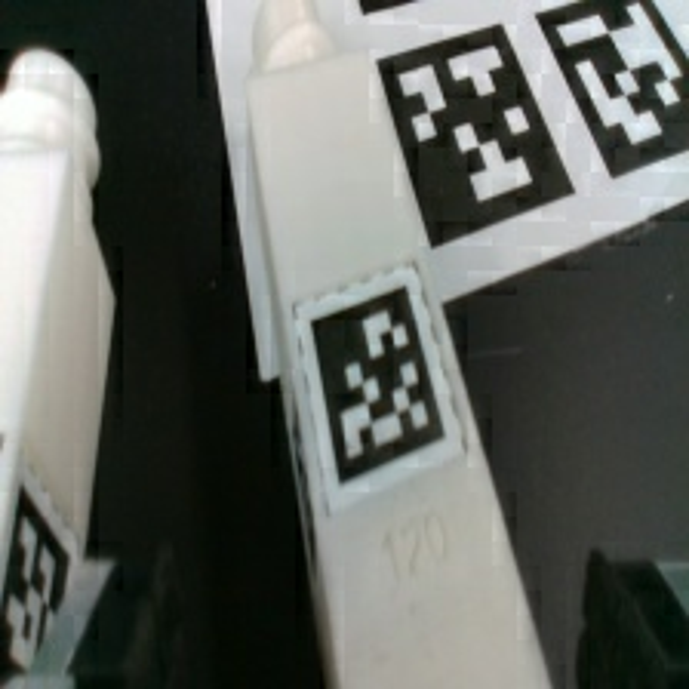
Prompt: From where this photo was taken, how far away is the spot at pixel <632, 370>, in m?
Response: 0.128 metres

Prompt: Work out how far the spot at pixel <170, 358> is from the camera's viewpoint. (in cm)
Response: 12.3 centimetres

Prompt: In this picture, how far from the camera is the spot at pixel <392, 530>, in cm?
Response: 7.9 centimetres

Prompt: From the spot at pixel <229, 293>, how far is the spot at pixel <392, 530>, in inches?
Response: 2.7 inches

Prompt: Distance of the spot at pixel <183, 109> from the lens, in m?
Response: 0.152 metres

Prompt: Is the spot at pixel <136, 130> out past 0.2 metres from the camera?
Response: no

